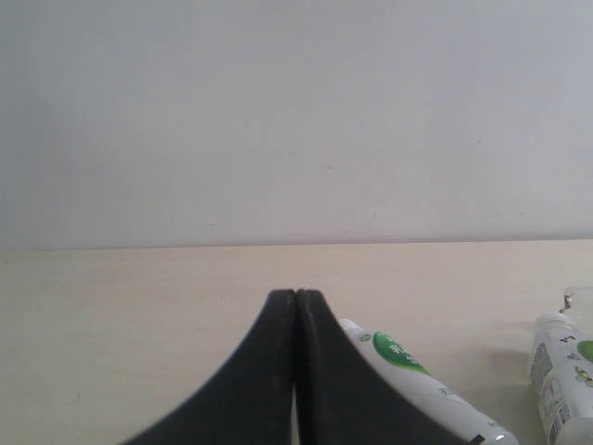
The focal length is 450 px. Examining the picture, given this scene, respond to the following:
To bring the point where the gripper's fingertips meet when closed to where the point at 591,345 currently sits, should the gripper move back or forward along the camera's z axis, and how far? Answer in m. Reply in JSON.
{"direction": "forward", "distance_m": 0.272}

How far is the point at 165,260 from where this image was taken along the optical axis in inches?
25.96

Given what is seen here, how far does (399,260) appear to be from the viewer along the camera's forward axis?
2.202ft

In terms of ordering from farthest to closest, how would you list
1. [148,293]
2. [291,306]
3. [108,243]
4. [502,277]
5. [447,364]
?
[108,243]
[502,277]
[148,293]
[447,364]
[291,306]

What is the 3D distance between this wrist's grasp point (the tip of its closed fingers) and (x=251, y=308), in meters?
0.440

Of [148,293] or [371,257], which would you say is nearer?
[148,293]

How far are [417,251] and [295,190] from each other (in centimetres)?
20.9

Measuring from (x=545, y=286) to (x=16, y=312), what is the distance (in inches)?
25.80

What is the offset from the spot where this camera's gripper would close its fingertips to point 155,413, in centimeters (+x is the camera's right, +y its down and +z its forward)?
(-12.0, 14.8, 27.3)

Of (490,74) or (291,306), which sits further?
(490,74)

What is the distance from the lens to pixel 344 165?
68.9 cm

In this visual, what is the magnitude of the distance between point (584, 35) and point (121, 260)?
72.7 centimetres

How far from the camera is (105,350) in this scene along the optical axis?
46.8 cm

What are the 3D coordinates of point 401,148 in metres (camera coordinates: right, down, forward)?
(0.161, -0.080, 0.687)

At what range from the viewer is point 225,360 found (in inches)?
17.99

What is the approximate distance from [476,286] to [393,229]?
6.70 inches

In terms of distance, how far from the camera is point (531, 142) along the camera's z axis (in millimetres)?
703

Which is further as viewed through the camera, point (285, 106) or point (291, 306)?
point (285, 106)

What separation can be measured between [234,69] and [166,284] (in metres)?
0.299

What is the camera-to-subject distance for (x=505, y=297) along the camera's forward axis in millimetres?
580

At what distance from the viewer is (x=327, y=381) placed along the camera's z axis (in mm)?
76

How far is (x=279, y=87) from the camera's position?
0.633 m

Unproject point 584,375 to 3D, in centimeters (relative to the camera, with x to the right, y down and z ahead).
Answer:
(22.4, 13.4, 35.5)

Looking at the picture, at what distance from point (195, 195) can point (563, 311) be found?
50.8 cm

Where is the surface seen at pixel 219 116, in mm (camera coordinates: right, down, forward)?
(-106, -120, 641)

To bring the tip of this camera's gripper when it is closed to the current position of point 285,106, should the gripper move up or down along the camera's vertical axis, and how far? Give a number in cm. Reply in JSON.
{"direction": "up", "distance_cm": 16.7}

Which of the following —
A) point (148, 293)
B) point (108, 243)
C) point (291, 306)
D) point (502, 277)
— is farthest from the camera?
point (108, 243)
